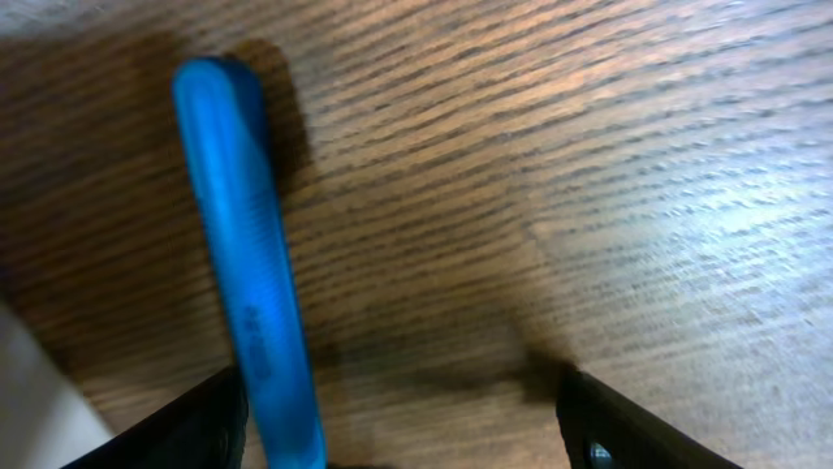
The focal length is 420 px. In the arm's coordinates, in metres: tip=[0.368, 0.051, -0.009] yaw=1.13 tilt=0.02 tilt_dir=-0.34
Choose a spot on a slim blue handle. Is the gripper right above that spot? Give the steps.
Slim blue handle: at (218, 97)
Going straight down, the gripper lands at: (411, 380)
Error right in the image ~ -0.028 m
Error up in the image ~ 0.063 m
Image right, in the arm's axes = (cos(yaw), sin(yaw)) = (cos(1.13), sin(1.13)) = (0.427, 0.904)
Image up, in the arm's axes = (-sin(yaw), cos(yaw)) = (-0.904, 0.427)
Move = error right * image right + error up * image up = -0.028 * (0.427, 0.904) + 0.063 * (-0.904, 0.427) = (-0.069, 0.002) m
Goal = tip + move = (0.368, 0.051) + (-0.069, 0.002) = (0.299, 0.053) m
Length of the move = sqrt((-0.069)**2 + 0.002**2) = 0.069 m
Lined up (within 0.02 m)? 0.069 >= 0.02, so no
